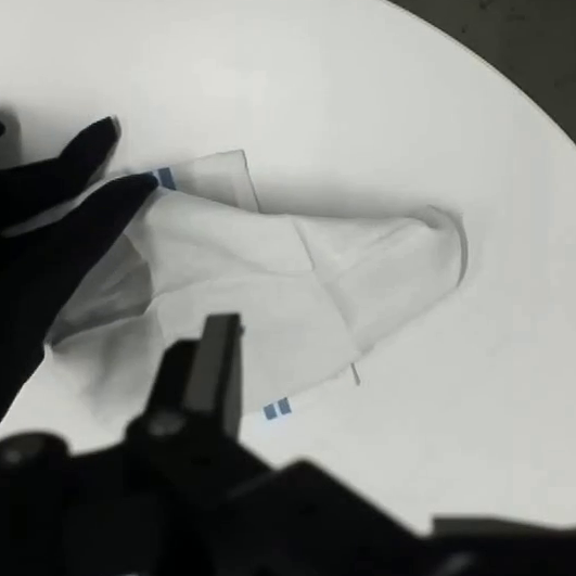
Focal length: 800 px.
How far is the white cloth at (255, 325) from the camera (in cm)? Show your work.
Real span ≈ 18.3 cm
Edges: (254, 191), (257, 411)
Apparent span = sqrt((257 - 254)^2 + (411 - 191)^2) = 220 px
Depth = focal length * real span / apparent span = 800 * 18.3 / 220 = 66.5 cm
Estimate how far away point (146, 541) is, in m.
0.113
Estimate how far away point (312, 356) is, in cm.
64.3
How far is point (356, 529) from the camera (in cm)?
8.7
